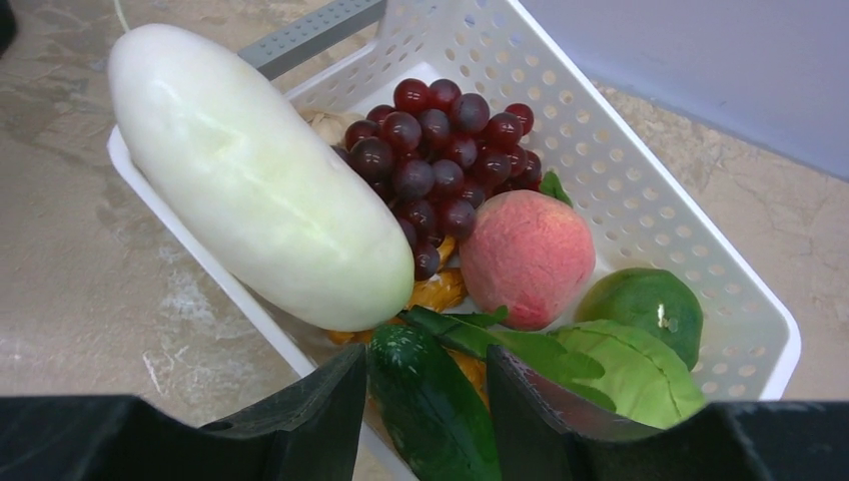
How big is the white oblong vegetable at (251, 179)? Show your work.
Real span ≈ 12.4 cm
Endpoints: (119, 39), (384, 320)
Span in the image = √((384 − 119)² + (320 − 39)²) = 386 px
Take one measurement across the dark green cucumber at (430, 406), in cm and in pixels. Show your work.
Real span ≈ 3.6 cm
Endpoints: (386, 429), (472, 386)
Span in the image = √((472 − 386)² + (429 − 386)²) = 96 px
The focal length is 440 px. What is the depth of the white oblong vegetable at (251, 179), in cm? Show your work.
Distance = focal length × real span ÷ span in the image = 440 × 12.4 ÷ 386 = 14.1 cm
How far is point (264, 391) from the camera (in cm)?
22.7
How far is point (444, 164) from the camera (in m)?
0.22
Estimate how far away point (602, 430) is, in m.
0.07
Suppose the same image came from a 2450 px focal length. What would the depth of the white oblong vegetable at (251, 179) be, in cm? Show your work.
Distance = focal length × real span ÷ span in the image = 2450 × 12.4 ÷ 386 = 78.7 cm
